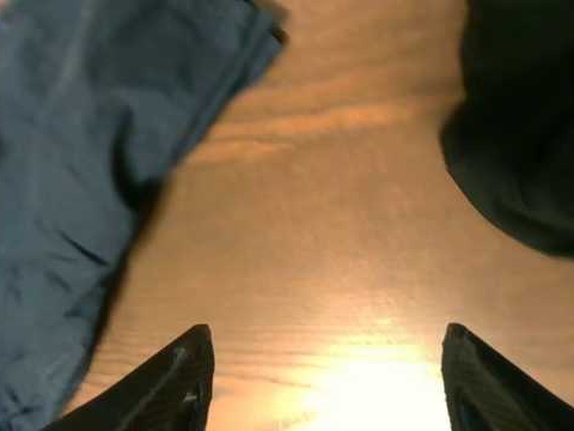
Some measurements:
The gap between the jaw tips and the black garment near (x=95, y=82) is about 38.8 centimeters.
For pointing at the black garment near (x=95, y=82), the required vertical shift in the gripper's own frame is up.
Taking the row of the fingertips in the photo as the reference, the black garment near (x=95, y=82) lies above it.
